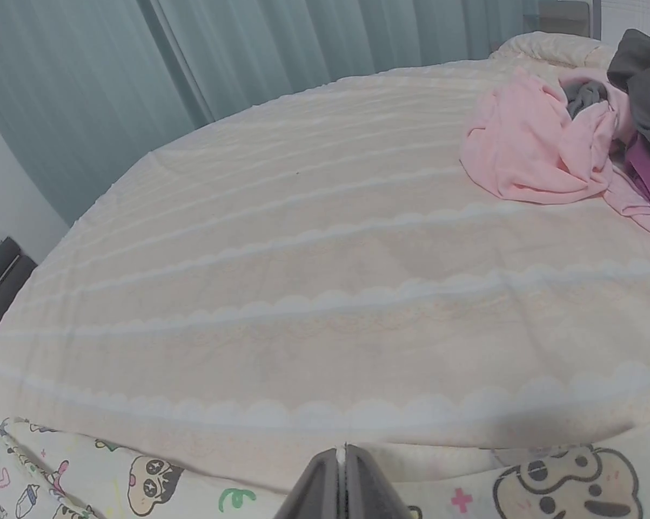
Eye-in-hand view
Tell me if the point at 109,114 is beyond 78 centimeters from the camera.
yes
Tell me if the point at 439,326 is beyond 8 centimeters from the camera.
yes
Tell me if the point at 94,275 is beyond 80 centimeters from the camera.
no
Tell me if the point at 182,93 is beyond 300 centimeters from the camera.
no
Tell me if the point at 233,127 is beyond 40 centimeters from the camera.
yes
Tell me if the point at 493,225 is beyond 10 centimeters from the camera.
yes
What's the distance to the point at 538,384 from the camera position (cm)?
10.6 centimeters
